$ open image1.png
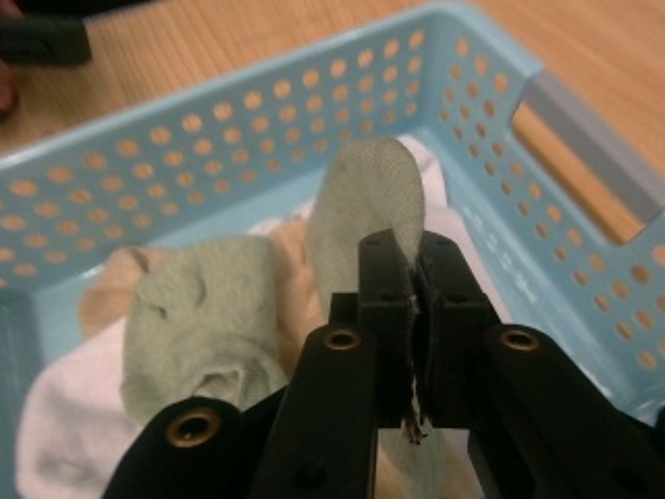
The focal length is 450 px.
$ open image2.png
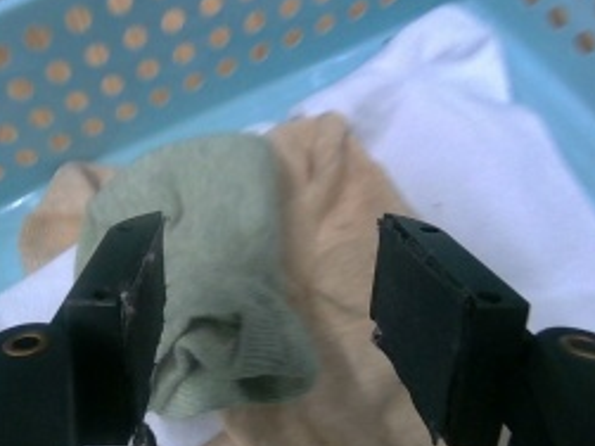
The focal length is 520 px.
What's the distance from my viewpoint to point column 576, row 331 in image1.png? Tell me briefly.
It's roughly 0.219 metres from the lens.

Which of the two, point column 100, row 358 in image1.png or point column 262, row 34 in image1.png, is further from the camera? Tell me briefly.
It's point column 262, row 34 in image1.png.

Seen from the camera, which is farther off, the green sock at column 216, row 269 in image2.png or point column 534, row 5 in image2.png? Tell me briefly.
I'd go with point column 534, row 5 in image2.png.

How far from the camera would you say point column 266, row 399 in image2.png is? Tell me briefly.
Somewhere near 0.121 metres.

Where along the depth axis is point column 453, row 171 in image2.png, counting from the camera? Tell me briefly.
I'd say 0.191 metres.

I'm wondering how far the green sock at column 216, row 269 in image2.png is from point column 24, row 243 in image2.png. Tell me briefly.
Approximately 0.104 metres.

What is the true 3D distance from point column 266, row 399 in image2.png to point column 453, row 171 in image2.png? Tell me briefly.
Close to 0.110 metres.

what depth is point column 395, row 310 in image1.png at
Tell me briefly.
Maybe 0.074 metres.

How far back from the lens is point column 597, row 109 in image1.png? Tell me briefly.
Roughly 0.293 metres from the viewpoint.

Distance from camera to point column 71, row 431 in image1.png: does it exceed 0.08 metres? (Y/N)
Y

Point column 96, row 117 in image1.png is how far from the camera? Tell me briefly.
Approximately 0.313 metres.

